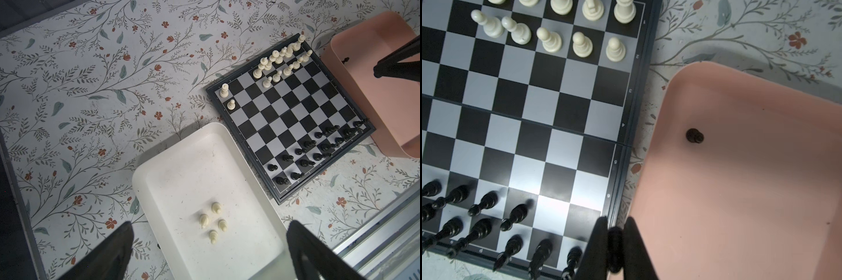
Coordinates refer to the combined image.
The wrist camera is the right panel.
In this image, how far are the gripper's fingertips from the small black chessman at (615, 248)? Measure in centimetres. 1.1 cm
